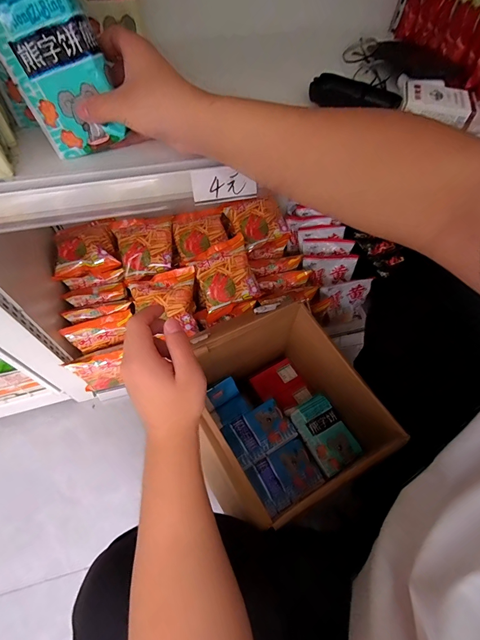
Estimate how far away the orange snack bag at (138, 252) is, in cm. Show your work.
Edges: (142, 218), (142, 279)
Actual span ≈ 13.6 cm
Span in pixels = 279 - 218 = 61 px
Focal length ≈ 330 px
Distance from the camera = focal length · actual span / span in pixels = 330 · 13.6 / 61 = 73.6 cm
